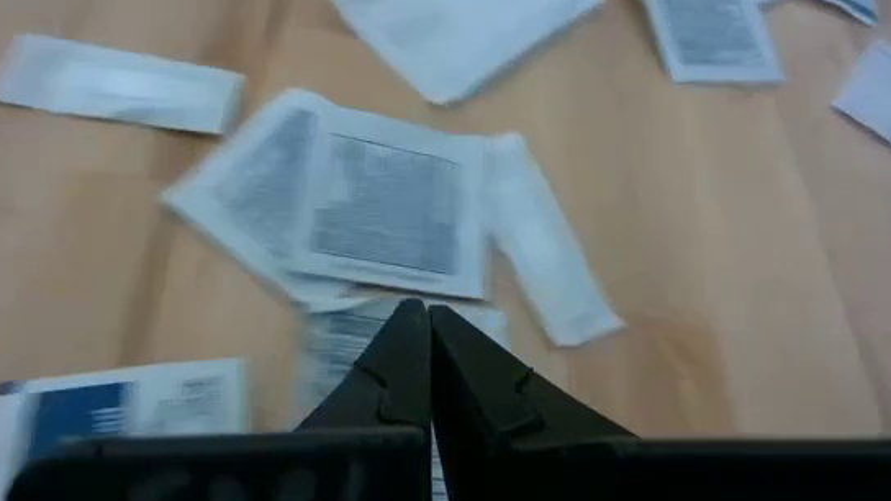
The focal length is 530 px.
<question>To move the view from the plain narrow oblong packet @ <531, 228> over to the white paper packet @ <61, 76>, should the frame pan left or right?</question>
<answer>left</answer>
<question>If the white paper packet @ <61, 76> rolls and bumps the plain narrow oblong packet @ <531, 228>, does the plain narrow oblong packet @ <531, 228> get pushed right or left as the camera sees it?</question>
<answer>right</answer>
